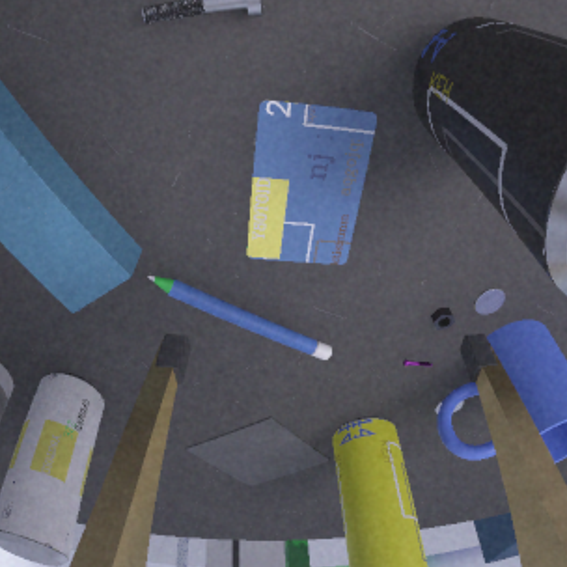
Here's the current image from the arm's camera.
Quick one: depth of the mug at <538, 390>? 23.2 cm
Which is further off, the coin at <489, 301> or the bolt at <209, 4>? The coin
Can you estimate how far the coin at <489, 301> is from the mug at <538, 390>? 6.6 cm
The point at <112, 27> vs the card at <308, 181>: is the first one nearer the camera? Yes
